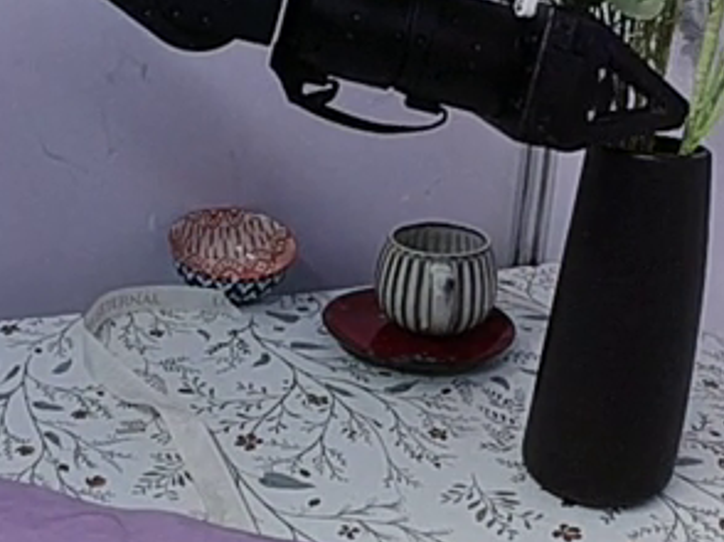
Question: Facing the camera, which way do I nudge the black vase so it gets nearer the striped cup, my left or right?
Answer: right

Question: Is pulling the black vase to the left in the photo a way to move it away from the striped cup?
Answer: no

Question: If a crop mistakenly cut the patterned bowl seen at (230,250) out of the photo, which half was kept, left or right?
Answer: right

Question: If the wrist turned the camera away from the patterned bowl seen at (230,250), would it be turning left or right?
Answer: right

